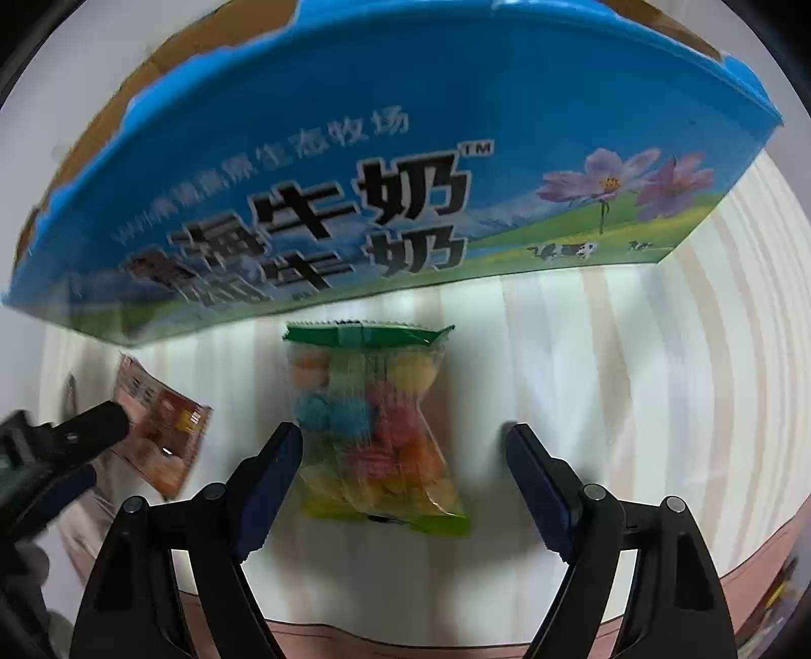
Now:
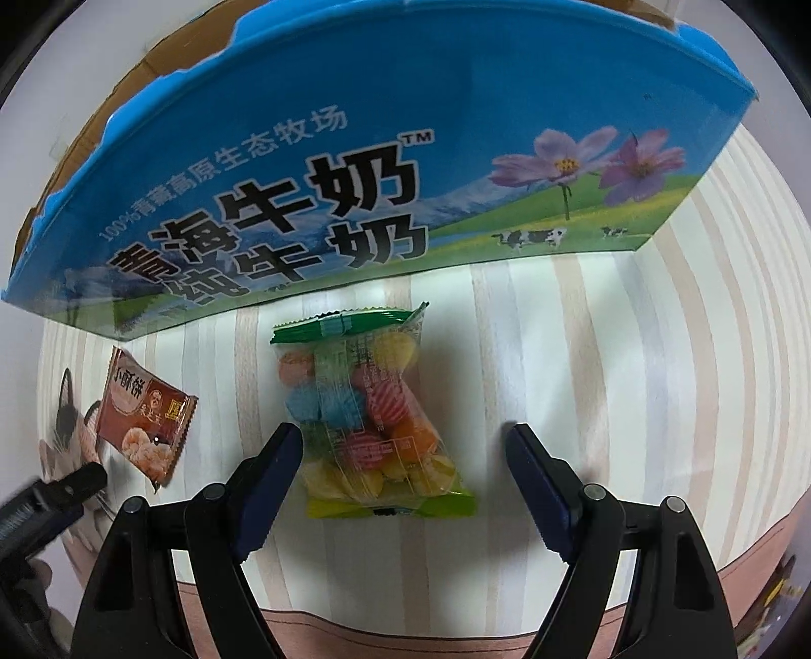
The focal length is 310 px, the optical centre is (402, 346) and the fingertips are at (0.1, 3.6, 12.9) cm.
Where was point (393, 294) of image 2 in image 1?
[422, 305]
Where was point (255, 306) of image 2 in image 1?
[276, 315]
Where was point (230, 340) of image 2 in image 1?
[248, 351]
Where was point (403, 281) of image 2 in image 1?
[433, 291]
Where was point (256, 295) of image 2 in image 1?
[278, 304]
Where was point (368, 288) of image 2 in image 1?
[397, 298]
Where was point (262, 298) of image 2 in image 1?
[283, 306]
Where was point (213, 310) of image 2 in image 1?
[229, 317]
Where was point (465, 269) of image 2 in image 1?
[495, 280]
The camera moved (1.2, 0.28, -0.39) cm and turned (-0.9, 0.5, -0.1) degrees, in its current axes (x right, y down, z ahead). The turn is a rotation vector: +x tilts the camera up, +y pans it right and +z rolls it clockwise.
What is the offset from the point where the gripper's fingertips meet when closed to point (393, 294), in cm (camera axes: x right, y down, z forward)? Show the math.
Match in image 1: (422, 305)
Lens distortion: small
Without the rotation = (422, 305) rotated by (0.9, -0.5, 0.1) degrees = (419, 300)
Disparity in x = 419 - 393 = 26 px
Pixels from centre = 419 - 402 = 17 px
Depth = (focal length * move right - pixels from centre * move ahead) / disparity = (310 * 1.2 - 17 * (-0.39)) / 26 = (372 - (-6.63)) / 26 = 378.63 / 26 = 14.6 cm
Right of the camera = (x - centre x) * depth / focal length = (393 - 402) * 14.6 / 310 = -0.4 cm
Down from the camera = (y - centre y) * depth / focal length = (294 - 346) * 14.6 / 310 = -2.4 cm
From the fingertips = (right, down, depth) - fingertips = (-0.4, -2.4, 14.6) - (0.1, 3.6, 12.9) = (-0.5, -6.0, 1.7) cm
Between the fingers? no
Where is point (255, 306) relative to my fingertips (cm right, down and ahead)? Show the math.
Match in image 1: (276, 315)
Lens distortion: too large to triangulate
Depth: about 15.1 cm
Right of the camera: about -7.8 cm
Down from the camera: about -2.1 cm
From the fingertips = (right, down, depth) - fingertips = (-7.8, -2.1, 15.1) - (0.1, 3.6, 12.9) = (-7.9, -5.7, 2.2) cm
Between the fingers? no
